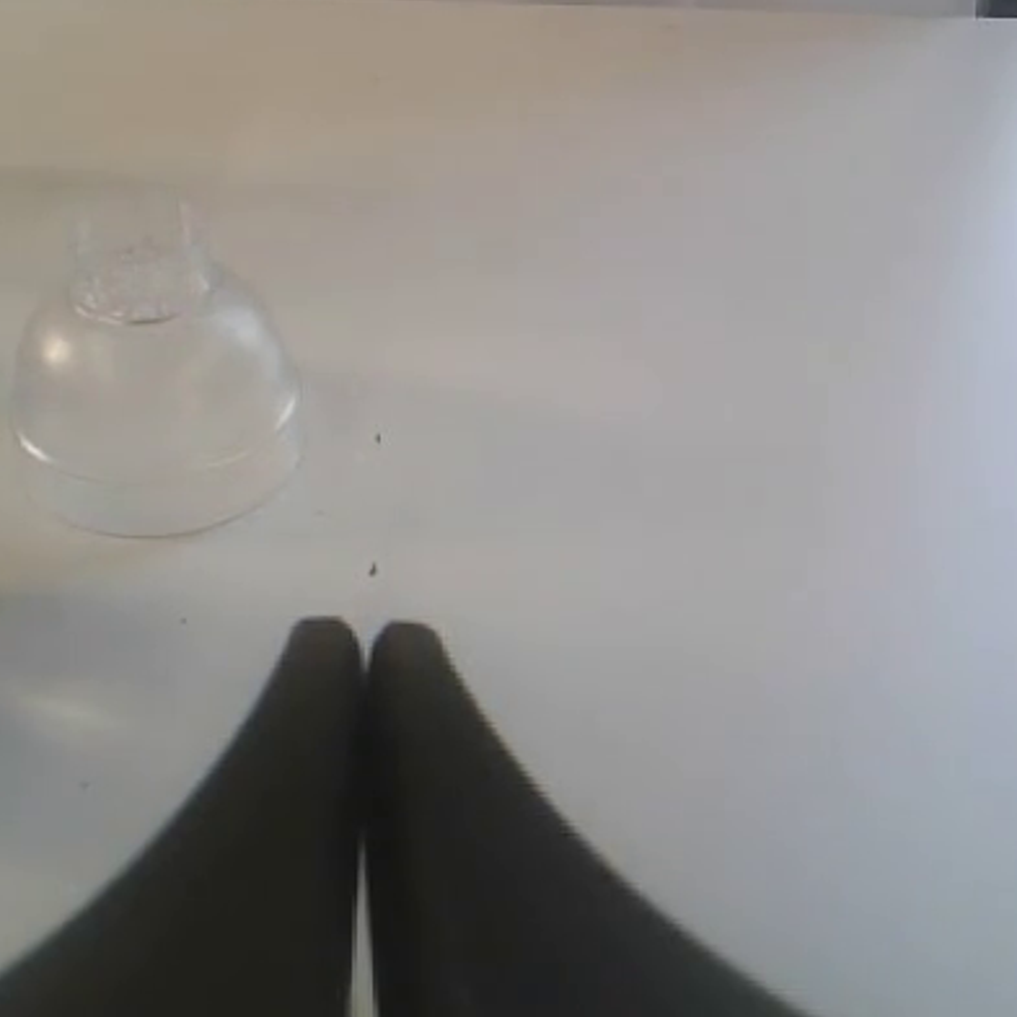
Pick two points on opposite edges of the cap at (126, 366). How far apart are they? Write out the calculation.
Real size ≈ 8.1 cm
Opposite edges: (16, 366), (291, 366)
Apparent size = 291 - 16 = 275 px
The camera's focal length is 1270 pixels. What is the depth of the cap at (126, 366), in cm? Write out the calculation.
Depth = focal length * real size / apparent size = 1270 * 8.1 / 275 = 37.4 cm
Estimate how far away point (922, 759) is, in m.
0.301
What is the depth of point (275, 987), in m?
0.063
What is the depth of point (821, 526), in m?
0.367
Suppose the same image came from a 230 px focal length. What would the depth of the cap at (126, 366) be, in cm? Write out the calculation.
Depth = focal length * real size / apparent size = 230 * 8.1 / 275 = 6.8 cm
